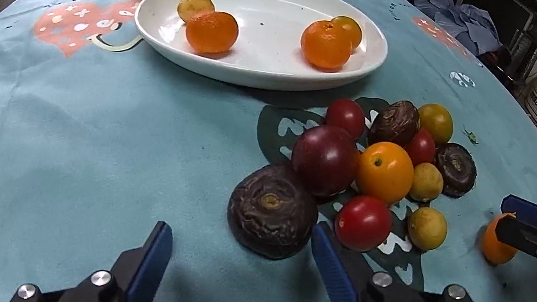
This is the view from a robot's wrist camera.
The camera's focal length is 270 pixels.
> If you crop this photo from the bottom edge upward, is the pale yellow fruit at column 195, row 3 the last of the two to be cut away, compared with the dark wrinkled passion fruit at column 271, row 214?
Yes.
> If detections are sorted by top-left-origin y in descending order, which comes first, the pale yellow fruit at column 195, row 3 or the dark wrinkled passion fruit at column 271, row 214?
The dark wrinkled passion fruit.
